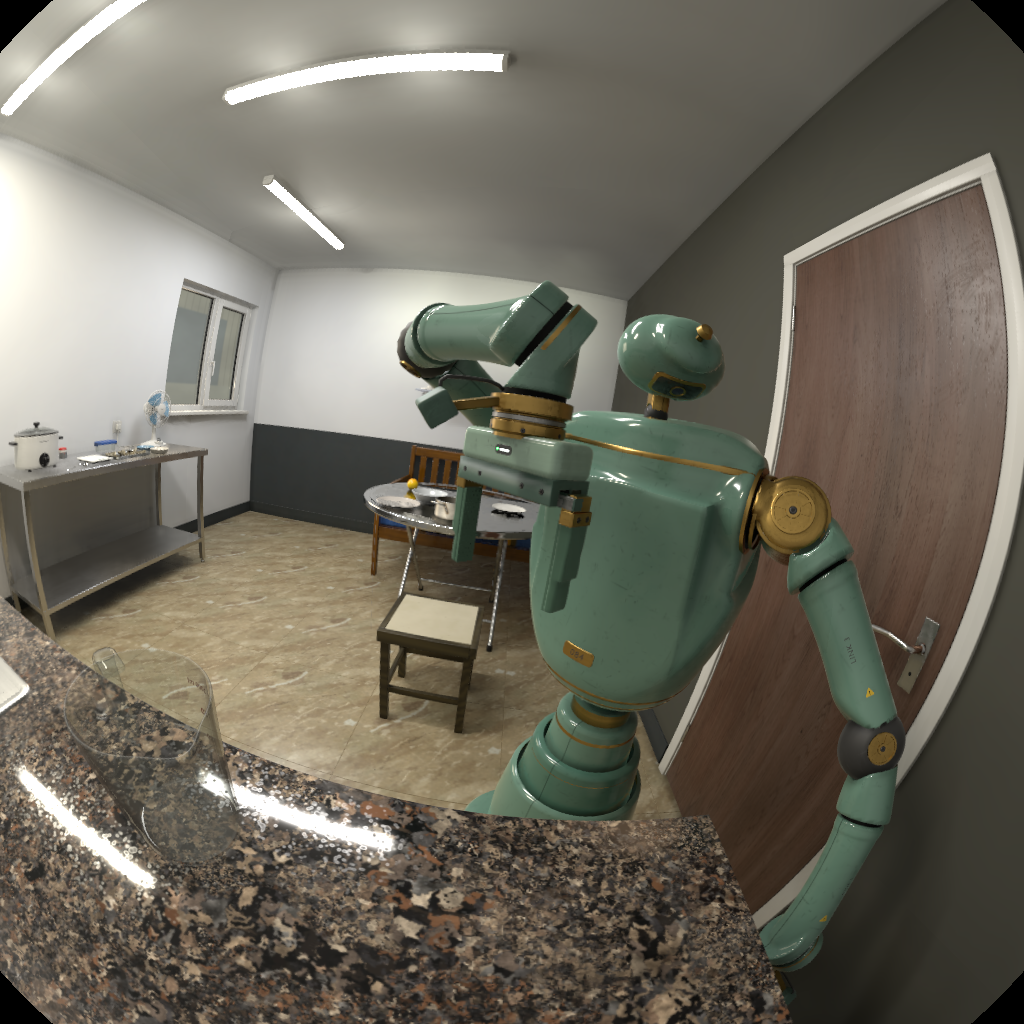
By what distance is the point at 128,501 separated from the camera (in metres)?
2.12

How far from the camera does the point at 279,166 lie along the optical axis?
4.899ft

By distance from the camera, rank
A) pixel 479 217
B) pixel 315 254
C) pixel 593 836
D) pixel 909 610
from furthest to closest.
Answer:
pixel 315 254 > pixel 479 217 > pixel 909 610 > pixel 593 836

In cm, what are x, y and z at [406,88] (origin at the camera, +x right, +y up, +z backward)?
(-42.2, 169.3, -99.5)

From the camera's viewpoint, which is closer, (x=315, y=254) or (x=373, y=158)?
(x=373, y=158)

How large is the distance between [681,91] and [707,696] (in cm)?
220.8

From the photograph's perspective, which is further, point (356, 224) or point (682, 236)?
point (356, 224)

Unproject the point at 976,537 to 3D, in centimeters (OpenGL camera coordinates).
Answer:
(82.8, -4.5, -39.9)

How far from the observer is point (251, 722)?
128.6cm

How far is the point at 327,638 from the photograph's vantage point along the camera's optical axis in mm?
2038

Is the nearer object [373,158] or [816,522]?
[816,522]

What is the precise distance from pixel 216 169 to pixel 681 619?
9.875 ft

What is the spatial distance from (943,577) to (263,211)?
3767mm

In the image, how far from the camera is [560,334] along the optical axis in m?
0.29

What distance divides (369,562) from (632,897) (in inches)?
127.82

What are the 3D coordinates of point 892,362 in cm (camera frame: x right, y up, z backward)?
(88.6, 34.8, -63.0)

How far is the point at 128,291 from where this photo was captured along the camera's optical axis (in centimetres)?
163.7

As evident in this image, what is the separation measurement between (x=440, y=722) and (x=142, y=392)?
2999 mm

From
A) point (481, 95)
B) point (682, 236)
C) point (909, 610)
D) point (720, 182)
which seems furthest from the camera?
point (682, 236)

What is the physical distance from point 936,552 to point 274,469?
15.370ft

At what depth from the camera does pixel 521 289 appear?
3431mm

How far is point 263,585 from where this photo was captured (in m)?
2.42

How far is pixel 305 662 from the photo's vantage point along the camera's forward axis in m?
1.78
